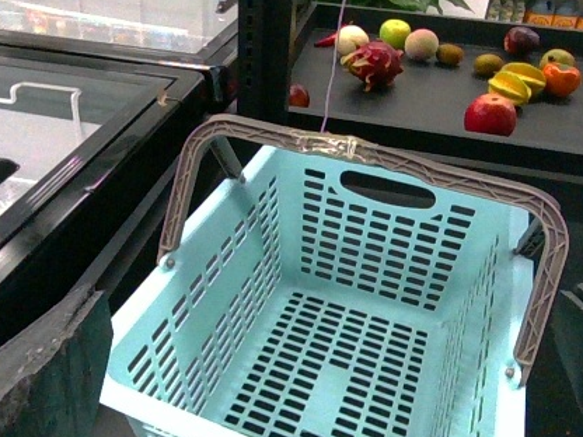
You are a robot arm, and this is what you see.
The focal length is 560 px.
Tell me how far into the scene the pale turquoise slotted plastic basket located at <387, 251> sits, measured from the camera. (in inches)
26.3 inches

